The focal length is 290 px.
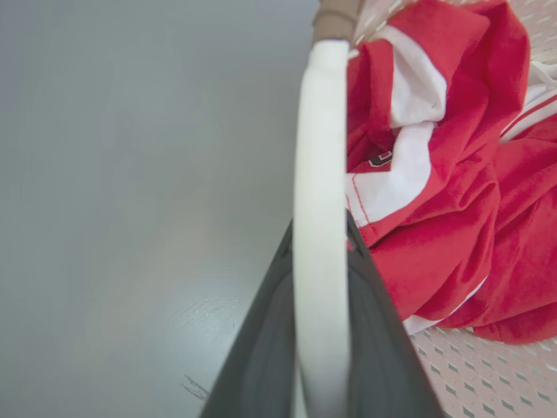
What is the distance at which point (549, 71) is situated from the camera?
0.170 metres

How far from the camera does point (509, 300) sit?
17.6 centimetres

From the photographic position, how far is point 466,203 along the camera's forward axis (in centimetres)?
14.2

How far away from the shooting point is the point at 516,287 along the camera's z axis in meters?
0.177

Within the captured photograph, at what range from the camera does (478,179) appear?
14.6cm

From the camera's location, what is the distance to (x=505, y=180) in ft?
0.584
